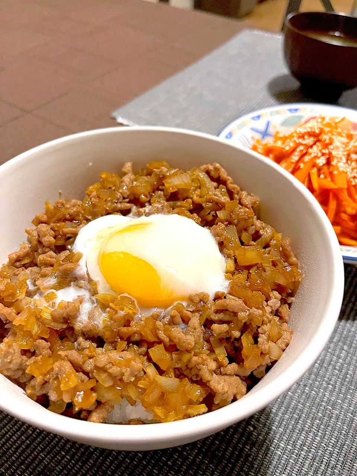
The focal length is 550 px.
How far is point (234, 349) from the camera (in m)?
0.225
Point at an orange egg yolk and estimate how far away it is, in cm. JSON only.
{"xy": [134, 273], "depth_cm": 23.1}
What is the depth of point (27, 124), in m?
0.393
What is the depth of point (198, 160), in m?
0.283
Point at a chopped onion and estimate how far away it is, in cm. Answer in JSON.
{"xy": [178, 182], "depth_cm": 26.7}
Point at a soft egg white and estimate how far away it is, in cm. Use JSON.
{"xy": [156, 250], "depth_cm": 23.9}
